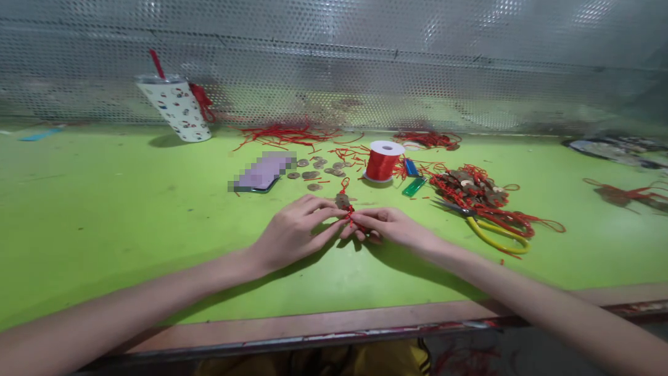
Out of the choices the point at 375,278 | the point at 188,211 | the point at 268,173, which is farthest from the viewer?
the point at 268,173

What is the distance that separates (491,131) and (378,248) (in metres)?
0.804

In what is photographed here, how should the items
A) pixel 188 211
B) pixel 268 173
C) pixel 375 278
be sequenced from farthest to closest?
pixel 268 173 > pixel 188 211 > pixel 375 278

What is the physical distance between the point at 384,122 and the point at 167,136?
27.11 inches

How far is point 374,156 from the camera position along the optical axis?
14.77 inches

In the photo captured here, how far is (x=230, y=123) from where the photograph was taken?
1.935ft

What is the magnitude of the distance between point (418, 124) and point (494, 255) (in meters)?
0.644

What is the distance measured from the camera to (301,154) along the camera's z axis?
0.498m

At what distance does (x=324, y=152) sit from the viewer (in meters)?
0.510

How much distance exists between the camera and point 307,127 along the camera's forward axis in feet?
1.990

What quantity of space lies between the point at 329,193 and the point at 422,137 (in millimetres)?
414

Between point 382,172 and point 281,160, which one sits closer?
point 382,172

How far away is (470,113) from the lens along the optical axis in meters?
0.822

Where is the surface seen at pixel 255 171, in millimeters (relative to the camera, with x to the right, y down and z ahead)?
(-163, -47, 415)

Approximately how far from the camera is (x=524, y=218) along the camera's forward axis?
33.1 centimetres

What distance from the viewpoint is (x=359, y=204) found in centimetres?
36.0

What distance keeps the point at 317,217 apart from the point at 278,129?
0.482 m

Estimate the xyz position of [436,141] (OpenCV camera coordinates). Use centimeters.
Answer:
(32.3, -19.5, 57.5)

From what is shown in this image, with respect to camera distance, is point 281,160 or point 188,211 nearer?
point 188,211

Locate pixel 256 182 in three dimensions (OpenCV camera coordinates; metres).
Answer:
(-0.151, -0.016, 0.391)

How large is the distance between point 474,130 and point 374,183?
2.010ft

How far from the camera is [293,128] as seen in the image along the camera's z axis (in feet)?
1.994
